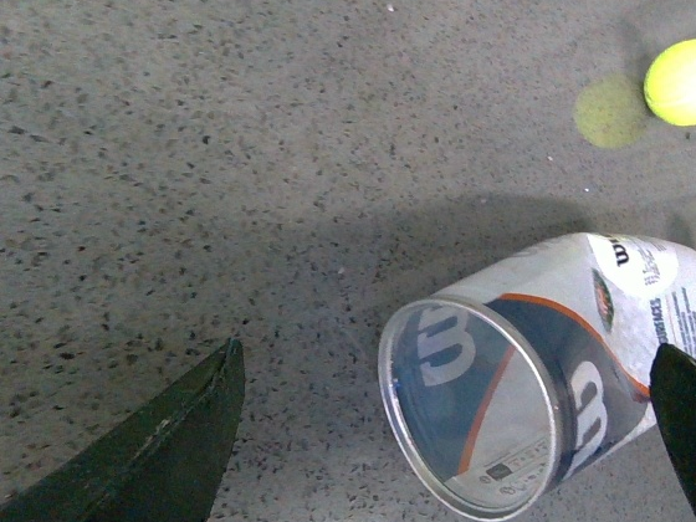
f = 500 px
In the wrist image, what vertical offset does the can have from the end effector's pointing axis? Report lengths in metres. Offset is 0.04 m down.
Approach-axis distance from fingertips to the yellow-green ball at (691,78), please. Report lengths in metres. The yellow-green ball at (691,78): 0.33 m.
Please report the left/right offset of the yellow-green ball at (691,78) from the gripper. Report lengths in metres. From here, 0.22 m right.
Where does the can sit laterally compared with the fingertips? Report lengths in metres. Roughly 0.04 m right for the can.
